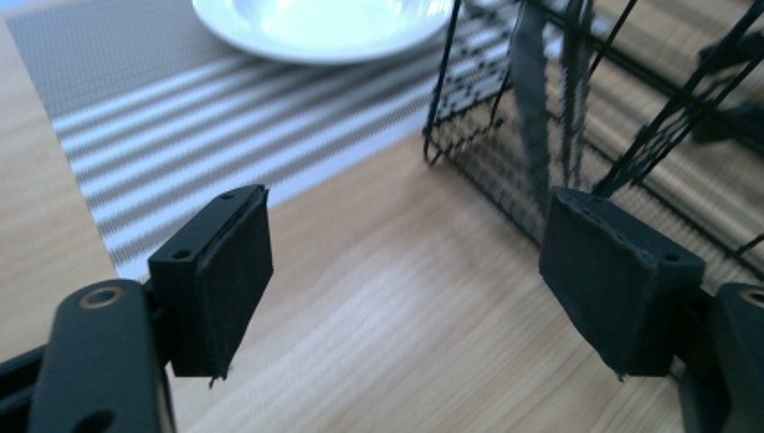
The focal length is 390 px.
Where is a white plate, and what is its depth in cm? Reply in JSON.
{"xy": [316, 31], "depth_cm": 32.5}
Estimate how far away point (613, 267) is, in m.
0.079
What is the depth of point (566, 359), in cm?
19.2
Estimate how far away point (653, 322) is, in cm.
7.2
